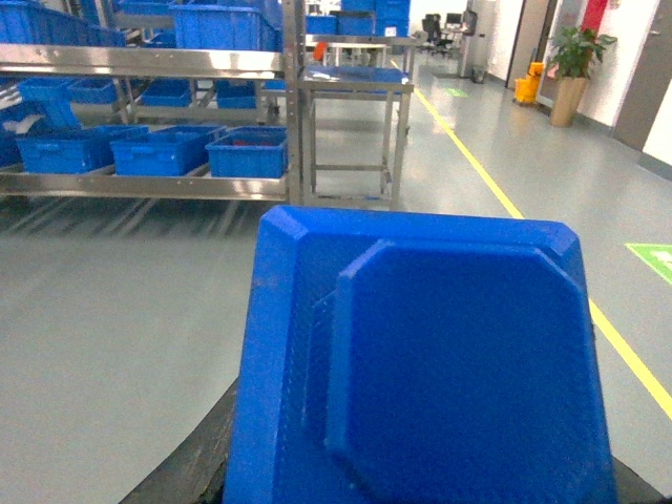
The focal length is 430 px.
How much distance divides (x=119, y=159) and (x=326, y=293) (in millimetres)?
2267

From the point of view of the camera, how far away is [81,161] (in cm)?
203.4

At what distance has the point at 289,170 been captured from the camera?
2102 mm

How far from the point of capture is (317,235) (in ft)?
0.203

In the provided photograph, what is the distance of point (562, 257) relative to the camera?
0.069 meters

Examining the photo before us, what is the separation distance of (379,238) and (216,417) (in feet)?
0.139

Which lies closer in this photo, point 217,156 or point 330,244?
point 330,244

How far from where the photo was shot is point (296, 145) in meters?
2.038

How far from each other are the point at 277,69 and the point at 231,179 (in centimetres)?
53.4

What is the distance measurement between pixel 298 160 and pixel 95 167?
1.018 meters

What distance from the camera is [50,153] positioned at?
6.619ft

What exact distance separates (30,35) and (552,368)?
2268mm

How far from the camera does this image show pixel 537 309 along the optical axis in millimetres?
62

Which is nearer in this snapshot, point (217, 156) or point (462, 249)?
point (462, 249)

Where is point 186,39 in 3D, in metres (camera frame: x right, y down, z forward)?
(-0.639, -0.893, 1.687)

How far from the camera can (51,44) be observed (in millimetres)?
1786

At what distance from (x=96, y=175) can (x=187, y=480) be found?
89.48 inches

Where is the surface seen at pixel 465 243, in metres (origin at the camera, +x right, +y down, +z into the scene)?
(0.017, -0.003, 0.061)

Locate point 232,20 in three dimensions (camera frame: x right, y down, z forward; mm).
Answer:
(-448, -953, 1661)

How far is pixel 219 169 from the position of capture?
1.989m
